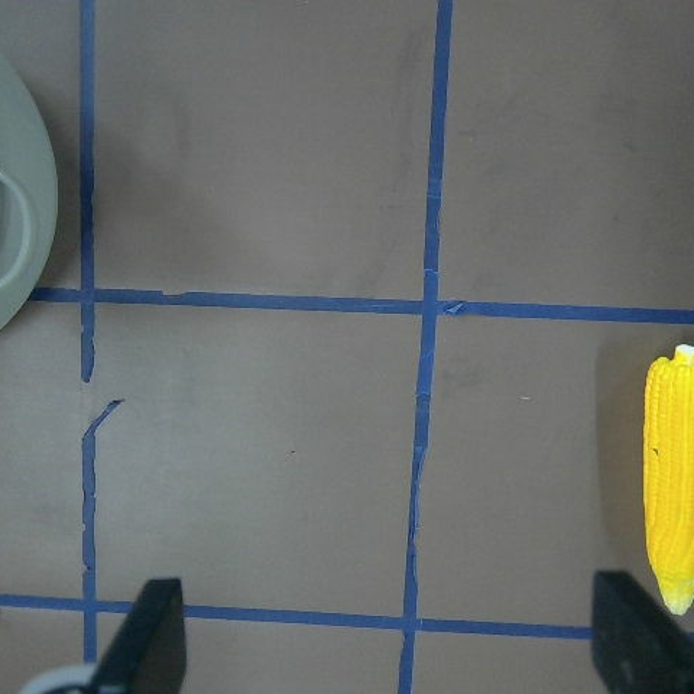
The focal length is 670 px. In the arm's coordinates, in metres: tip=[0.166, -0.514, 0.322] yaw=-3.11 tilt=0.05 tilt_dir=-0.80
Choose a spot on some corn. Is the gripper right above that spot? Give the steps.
Corn: at (686, 430)
Going straight down, the gripper lands at: (370, 399)
Error right in the image: about 0.202 m
Error up in the image: about -0.018 m
Image right, in the arm's axes = (cos(yaw), sin(yaw)) = (cos(-3.11), sin(-3.11)) = (-1.000, -0.032)
Image up, in the arm's axes = (-sin(yaw), cos(yaw)) = (0.032, -1.000)
Move = error right * image right + error up * image up = 0.202 * (-1.000, -0.032) + (-0.018) * (0.032, -1.000) = (-0.203, 0.012) m
Target = tip + move = (0.166, -0.514) + (-0.203, 0.012) = (-0.037, -0.502) m
Distance to move = sqrt((-0.203)^2 + 0.012^2) = 0.203 m
Lined up (within 0.02 m)? 0.203 >= 0.02, so no
